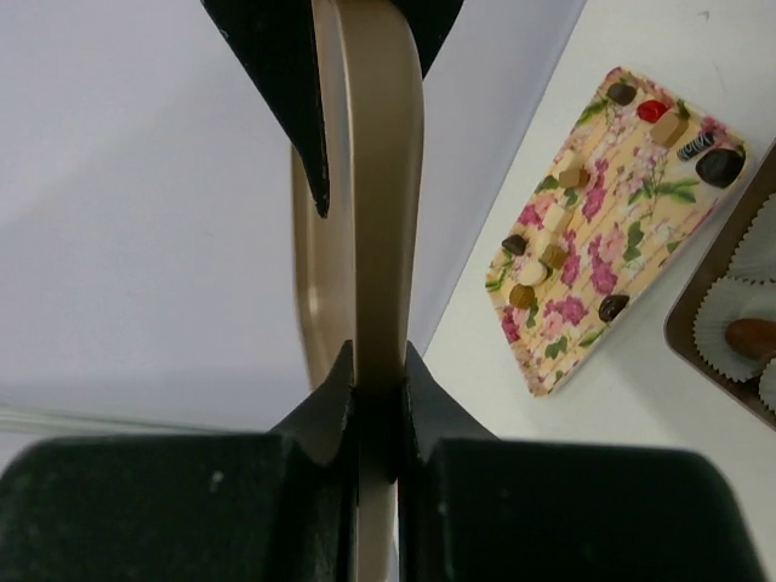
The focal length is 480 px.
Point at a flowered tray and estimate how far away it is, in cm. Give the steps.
Pixel: (645, 199)
Opposite edges: (515, 357), (689, 105)
Size in pixels = √((689 - 515)² + (357 - 105)²) = 306 px
Real size ≈ 29.4 cm
Depth = focal length · real size / size in pixels = 480 · 29.4 / 306 = 46.1 cm
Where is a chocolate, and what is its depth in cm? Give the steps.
Pixel: (720, 166)
Opposite edges: (707, 152), (734, 179)
Size in pixels = √((734 - 707)² + (179 - 152)²) = 38 px
Real size ≈ 2.8 cm
Depth = focal length · real size / size in pixels = 480 · 2.8 / 38 = 35.4 cm
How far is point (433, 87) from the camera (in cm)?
61.3
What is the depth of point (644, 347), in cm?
39.9
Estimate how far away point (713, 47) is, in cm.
39.0
